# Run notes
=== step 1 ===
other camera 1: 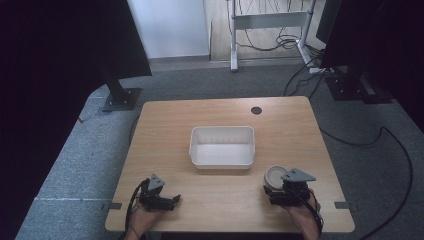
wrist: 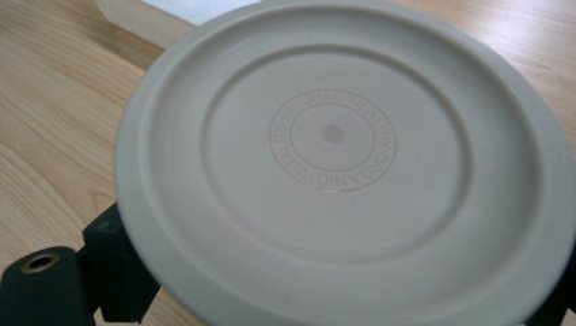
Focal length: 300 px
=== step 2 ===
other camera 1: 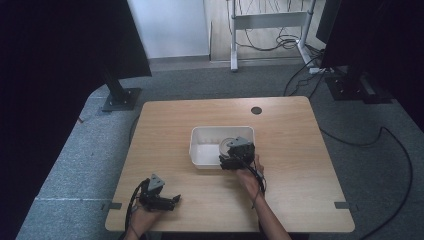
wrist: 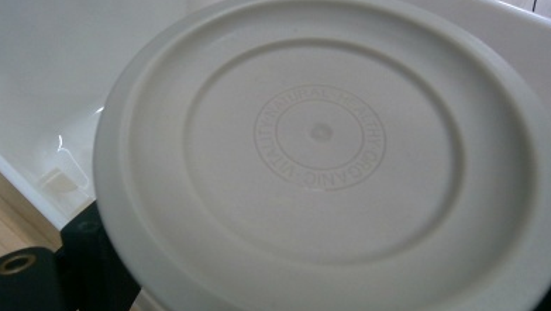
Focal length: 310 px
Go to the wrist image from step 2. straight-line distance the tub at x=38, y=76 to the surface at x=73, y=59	2 centimeters
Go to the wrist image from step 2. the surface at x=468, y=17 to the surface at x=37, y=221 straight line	21 centimeters
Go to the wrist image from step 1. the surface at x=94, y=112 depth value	21 centimeters
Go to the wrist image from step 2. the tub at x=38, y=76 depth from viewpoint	14 centimeters
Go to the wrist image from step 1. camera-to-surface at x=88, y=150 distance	19 centimeters
